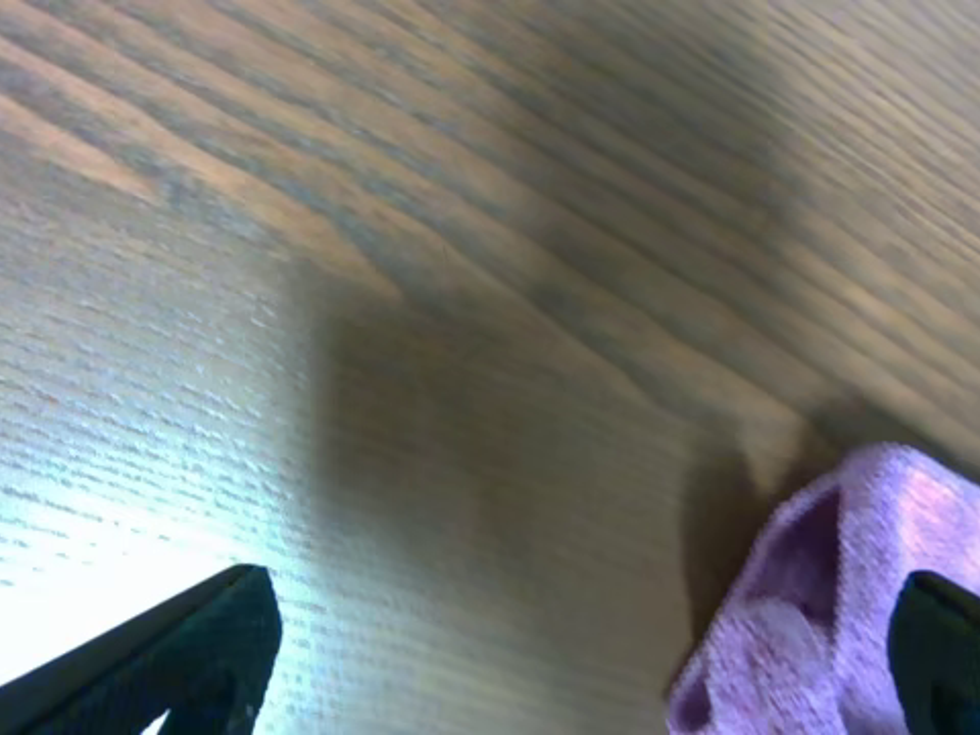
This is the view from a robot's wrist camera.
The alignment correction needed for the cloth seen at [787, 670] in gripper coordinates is 5 cm to the right and 7 cm down.
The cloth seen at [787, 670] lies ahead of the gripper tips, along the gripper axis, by 4 cm.
